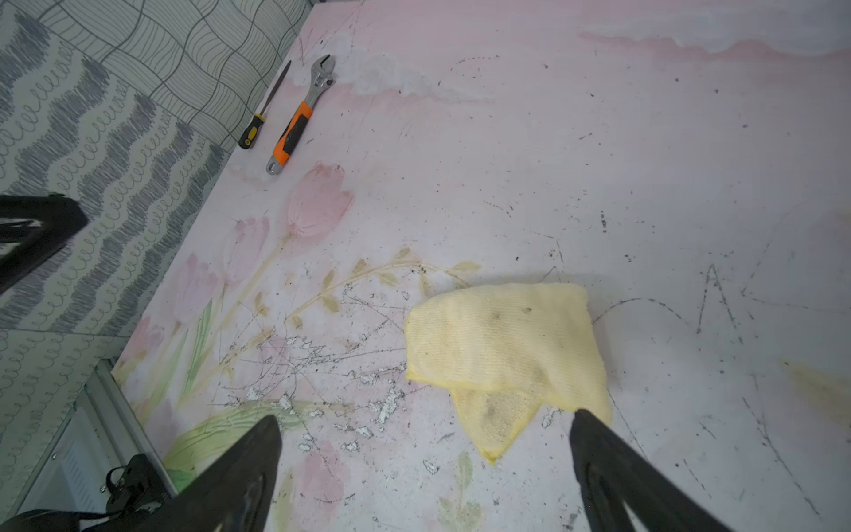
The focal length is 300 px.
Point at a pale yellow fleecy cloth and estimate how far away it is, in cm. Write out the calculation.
Position in the image: (501, 344)
Endpoints: (436, 385), (596, 347)
Apparent span = sqrt((596 - 436)**2 + (385 - 347)**2) = 164 px
True span ~ 12.3 cm
Distance = focal length * true span / apparent span = 300 * 12.3 / 164 = 22.5 cm
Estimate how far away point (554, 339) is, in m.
0.21
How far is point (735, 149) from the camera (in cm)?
23.9
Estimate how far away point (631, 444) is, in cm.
21.0
